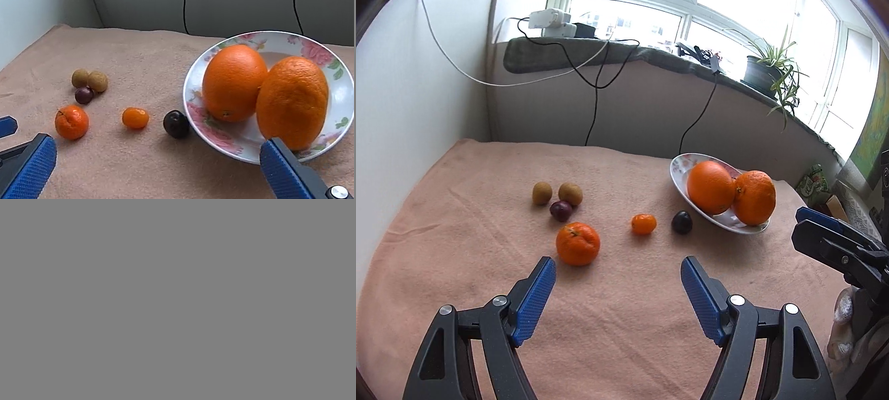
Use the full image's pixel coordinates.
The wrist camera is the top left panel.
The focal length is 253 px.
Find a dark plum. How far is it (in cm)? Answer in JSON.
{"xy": [176, 124], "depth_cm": 23.4}
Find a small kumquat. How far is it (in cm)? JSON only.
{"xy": [135, 117], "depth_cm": 25.9}
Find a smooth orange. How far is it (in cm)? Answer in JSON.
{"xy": [233, 83], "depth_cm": 20.1}
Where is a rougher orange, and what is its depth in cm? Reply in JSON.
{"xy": [292, 103], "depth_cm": 14.9}
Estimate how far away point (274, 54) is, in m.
0.275
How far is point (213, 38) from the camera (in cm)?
36.5
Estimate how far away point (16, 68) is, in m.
0.432
